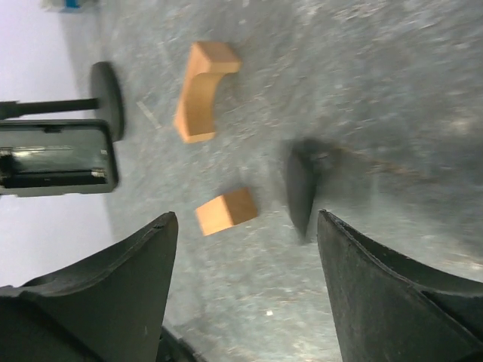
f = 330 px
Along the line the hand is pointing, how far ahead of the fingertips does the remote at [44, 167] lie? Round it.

2 cm

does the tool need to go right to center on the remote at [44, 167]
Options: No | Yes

No

